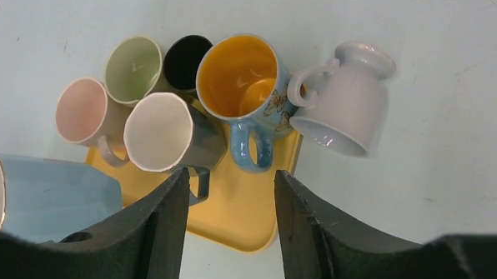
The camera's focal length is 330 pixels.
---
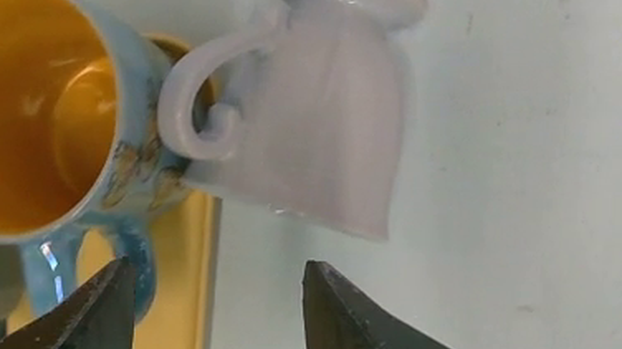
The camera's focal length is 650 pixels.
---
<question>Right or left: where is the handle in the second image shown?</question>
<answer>left</answer>
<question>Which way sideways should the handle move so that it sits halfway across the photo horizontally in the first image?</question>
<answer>right</answer>
